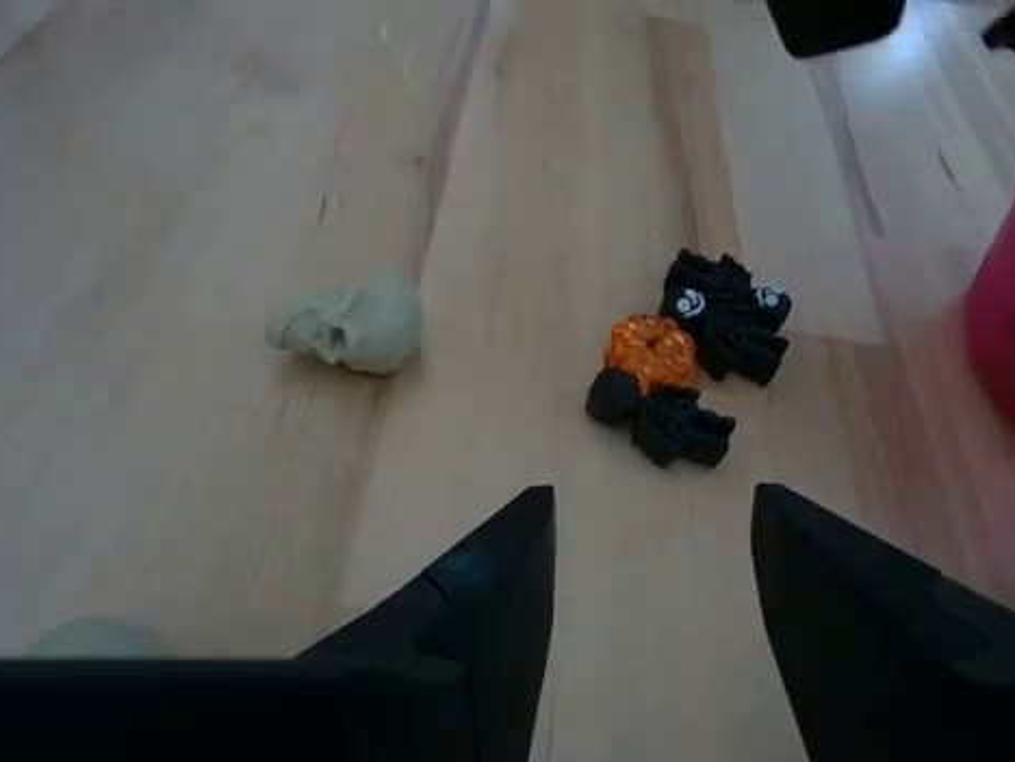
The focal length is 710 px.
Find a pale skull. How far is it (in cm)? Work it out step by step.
Position in the image: (350, 326)
Edge pixels: (297, 353), (421, 311)
Apparent size = sqrt((421 - 297)**2 + (353 - 311)**2) = 131 px
True size ~ 2.9 cm
Depth = focal length * true size / apparent size = 710 * 2.9 / 131 = 15.7 cm
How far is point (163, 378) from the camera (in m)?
0.158
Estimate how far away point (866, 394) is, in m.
0.195
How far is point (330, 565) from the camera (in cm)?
14.0
